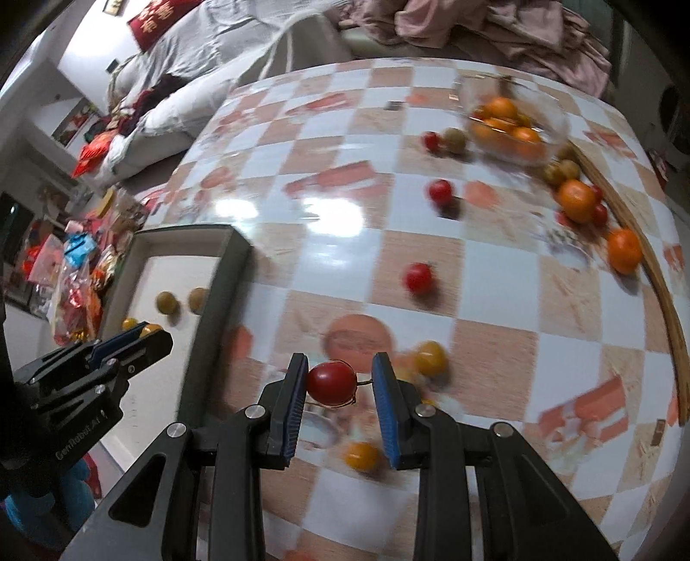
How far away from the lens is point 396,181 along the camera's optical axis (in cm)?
22.4

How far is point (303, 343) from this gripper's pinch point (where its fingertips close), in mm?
75

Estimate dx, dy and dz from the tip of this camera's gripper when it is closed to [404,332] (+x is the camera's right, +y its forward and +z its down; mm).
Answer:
(44, 51, -10)

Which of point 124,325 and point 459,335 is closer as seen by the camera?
point 459,335

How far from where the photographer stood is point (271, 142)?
30.4cm

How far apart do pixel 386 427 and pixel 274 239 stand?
20.2 centimetres

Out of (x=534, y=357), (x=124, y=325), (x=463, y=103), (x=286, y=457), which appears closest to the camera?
(x=286, y=457)

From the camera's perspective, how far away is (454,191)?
0.669 feet

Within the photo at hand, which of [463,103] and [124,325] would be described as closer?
[463,103]

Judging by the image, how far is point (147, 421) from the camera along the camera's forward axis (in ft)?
0.697

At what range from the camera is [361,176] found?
0.237m

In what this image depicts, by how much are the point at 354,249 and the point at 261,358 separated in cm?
11.7

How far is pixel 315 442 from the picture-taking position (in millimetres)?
170

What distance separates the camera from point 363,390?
174 mm

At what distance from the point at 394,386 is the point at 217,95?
4.351 feet

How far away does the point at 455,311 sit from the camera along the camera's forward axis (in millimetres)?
174

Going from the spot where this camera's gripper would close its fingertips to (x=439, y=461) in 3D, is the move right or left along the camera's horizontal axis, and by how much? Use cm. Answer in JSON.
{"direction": "right", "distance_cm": 2.5}

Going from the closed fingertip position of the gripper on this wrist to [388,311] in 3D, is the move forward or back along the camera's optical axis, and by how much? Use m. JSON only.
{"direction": "forward", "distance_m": 0.059}

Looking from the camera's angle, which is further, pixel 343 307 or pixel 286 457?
pixel 343 307

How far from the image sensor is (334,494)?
15.3cm

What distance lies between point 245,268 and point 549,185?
307mm

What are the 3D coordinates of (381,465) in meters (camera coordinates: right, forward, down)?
(0.029, 0.152, 0.116)

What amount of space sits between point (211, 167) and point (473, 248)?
0.361m

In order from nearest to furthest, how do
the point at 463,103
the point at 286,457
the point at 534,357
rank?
the point at 286,457, the point at 534,357, the point at 463,103

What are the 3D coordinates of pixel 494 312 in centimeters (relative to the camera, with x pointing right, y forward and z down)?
(11.0, 16.4, 1.3)

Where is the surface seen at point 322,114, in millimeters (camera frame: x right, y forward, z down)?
(-21, 296, -241)

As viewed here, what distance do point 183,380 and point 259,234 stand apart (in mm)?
153
